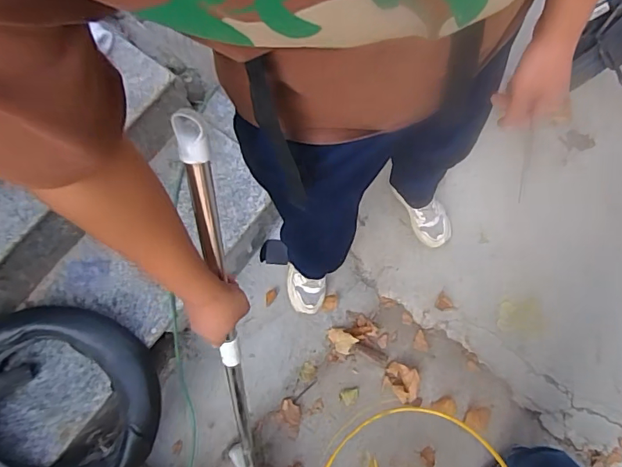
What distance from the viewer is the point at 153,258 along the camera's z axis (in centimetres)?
46.8

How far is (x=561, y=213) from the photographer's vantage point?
1.36m

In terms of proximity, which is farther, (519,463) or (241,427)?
(519,463)

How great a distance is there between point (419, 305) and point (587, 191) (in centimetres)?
65.2

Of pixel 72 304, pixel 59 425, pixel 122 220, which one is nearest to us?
pixel 122 220

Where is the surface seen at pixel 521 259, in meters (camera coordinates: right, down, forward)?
(0.636, 0.081, 1.321)

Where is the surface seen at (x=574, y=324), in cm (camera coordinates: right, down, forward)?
(77.5, 26.9, 125.3)

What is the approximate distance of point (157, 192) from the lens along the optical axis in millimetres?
458

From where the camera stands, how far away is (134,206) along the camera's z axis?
43.1 cm

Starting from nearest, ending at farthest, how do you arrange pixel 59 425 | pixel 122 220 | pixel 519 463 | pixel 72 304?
pixel 122 220 → pixel 519 463 → pixel 59 425 → pixel 72 304

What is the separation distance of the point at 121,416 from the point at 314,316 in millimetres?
533

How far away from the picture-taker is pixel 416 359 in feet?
4.26

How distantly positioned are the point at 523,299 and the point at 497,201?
0.31 metres

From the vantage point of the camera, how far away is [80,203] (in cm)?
39.2

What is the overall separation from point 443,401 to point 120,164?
1.13 meters

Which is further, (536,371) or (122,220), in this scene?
(536,371)

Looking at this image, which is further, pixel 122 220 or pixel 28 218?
pixel 28 218

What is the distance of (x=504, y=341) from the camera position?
1243 millimetres

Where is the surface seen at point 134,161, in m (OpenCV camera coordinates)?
(-0.142, -0.057, 0.420)

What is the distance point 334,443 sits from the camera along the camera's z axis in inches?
48.96

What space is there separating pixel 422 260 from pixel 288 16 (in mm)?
1188

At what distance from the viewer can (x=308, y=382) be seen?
1.30 metres

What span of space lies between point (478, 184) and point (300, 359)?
0.74m
